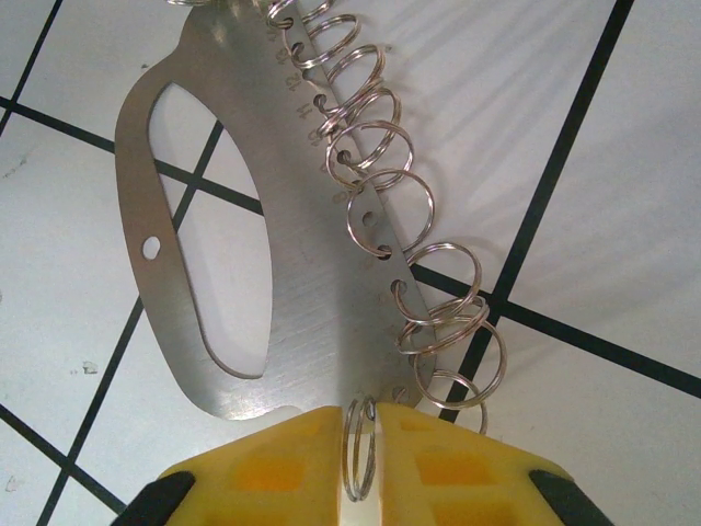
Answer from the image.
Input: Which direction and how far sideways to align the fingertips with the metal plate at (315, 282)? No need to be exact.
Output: 1 centimetre to the left.
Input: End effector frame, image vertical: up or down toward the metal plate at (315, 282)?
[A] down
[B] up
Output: B
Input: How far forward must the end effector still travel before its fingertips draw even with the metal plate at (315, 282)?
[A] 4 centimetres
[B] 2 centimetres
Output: A
